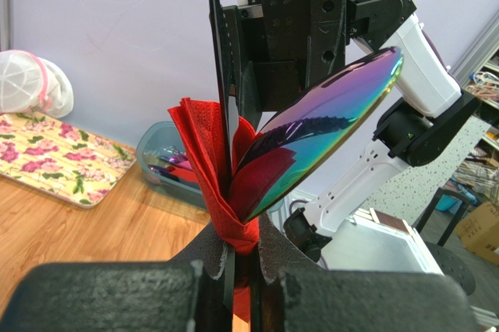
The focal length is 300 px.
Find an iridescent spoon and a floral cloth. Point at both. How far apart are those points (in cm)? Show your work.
Iridescent spoon: pixel (307, 129), depth ≈ 8.4 cm
Floral cloth: pixel (67, 162), depth ≈ 64.6 cm
Offset in the image plane ≈ 40.3 cm
Depth offset = 64.6 − 8.4 = 56.2 cm
Distance = √(offset in the image plane² + depth offset²) = √(40.3² + 56.2²) = 69.2 cm
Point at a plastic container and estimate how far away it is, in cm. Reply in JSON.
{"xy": [160, 139], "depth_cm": 77.6}
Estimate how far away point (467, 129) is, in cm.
232.6
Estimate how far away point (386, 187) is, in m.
2.579
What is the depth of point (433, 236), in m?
2.723
